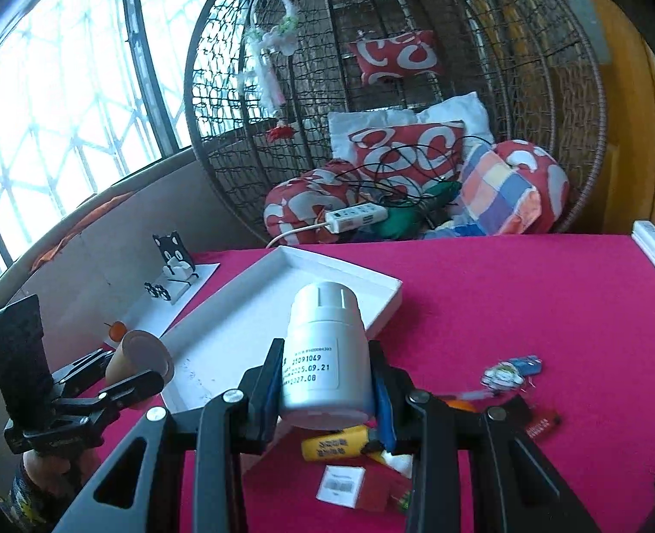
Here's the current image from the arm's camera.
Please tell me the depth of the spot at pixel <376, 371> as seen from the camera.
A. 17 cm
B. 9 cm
B.
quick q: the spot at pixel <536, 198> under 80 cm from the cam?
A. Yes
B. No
A.
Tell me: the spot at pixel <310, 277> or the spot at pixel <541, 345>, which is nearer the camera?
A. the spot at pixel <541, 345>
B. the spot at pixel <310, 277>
A.
